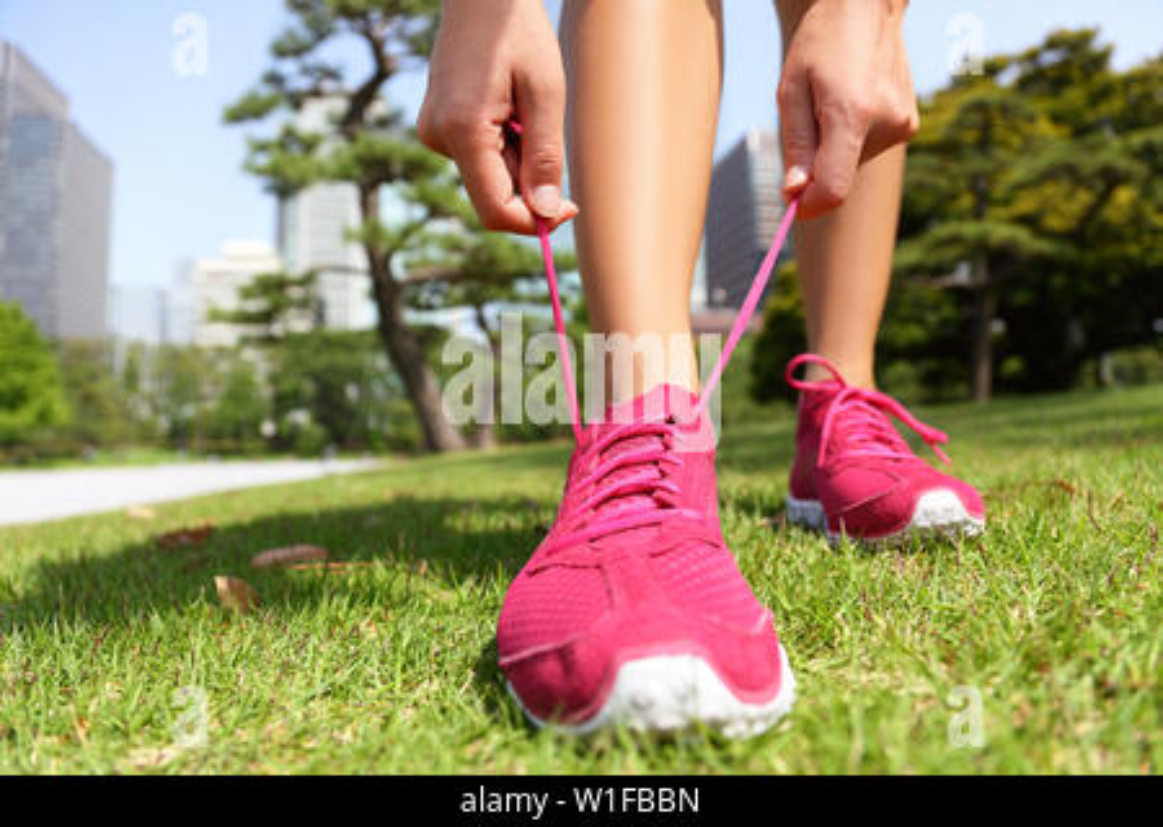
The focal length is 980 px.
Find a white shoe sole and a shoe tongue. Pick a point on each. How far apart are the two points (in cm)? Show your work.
White shoe sole: at (678, 701), depth: about 32.0 cm
Shoe tongue: at (639, 414), depth: about 46.5 cm
Difference in the image plane: about 9.3 cm
Depth difference = 46.5 - 32.0 = 14.5 cm
Straight-line distance = sqrt(difference in the image plane^2 + depth difference^2) = sqrt(9.3^2 + 14.5^2) = 17.2 cm
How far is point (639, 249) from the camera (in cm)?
47.2
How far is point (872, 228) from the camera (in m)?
0.64
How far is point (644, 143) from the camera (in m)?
0.48
